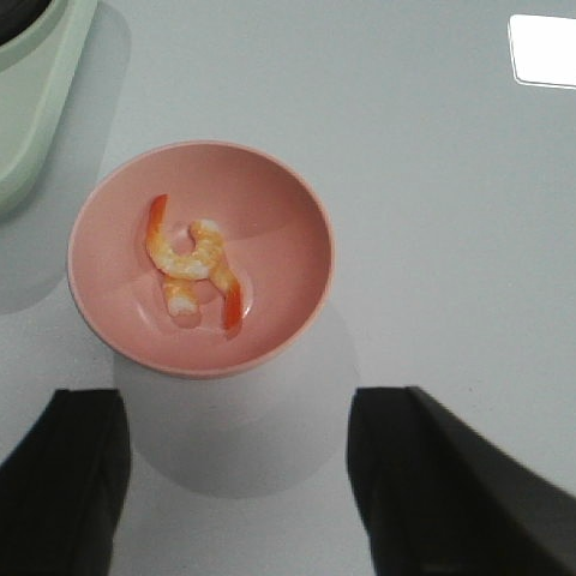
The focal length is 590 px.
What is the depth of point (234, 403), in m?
0.322
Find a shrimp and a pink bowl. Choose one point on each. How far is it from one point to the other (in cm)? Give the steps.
Shrimp: pixel (186, 267), depth ≈ 33.4 cm
Pink bowl: pixel (269, 215), depth ≈ 33.8 cm
Gap across the image ≈ 5.6 cm
Depth gap = 33.8 − 33.4 = 0.4 cm
Straight-line distance = √(gap across the image² + depth gap²) = √(5.6² + 0.4²) = 5.6 cm
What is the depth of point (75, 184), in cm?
38.9
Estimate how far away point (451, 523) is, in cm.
8.0
